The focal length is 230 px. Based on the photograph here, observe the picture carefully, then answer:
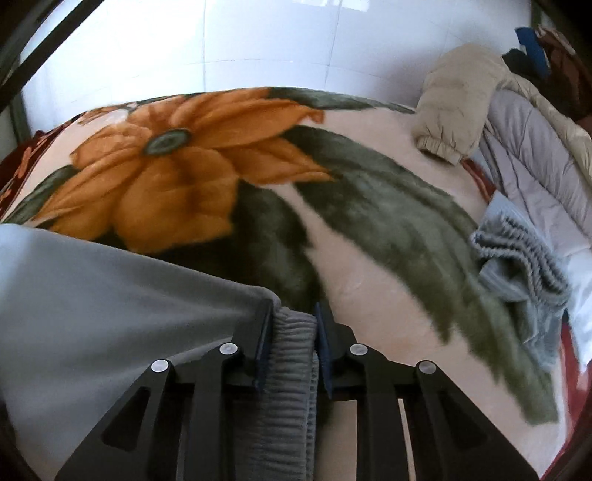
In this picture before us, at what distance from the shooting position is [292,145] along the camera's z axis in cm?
28.5

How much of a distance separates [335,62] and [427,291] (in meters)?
0.60

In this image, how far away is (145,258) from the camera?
123 mm

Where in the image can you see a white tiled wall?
[258, 44]

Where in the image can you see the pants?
(92, 296)

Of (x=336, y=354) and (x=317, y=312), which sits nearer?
(x=336, y=354)

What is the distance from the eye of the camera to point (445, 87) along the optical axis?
0.813ft

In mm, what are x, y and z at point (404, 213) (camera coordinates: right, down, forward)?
(101, -33, 196)

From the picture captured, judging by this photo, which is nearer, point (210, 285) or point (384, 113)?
point (210, 285)

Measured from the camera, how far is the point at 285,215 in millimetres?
177

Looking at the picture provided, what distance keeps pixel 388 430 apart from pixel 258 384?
4.5 centimetres

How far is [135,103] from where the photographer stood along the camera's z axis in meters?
0.40

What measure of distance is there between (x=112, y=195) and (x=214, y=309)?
0.688 feet

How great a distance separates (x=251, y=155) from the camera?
0.27 metres

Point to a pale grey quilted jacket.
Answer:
(533, 170)

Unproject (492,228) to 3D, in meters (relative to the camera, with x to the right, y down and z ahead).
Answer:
(0.169, -0.018, 0.142)

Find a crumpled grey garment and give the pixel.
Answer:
(518, 266)

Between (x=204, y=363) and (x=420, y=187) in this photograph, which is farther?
(x=420, y=187)

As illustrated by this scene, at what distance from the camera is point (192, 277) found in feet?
0.40

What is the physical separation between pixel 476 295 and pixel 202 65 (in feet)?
2.32

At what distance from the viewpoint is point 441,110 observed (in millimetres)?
258

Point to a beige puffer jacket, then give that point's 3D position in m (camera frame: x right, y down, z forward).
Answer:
[459, 99], at (0.257, -0.235, 0.231)
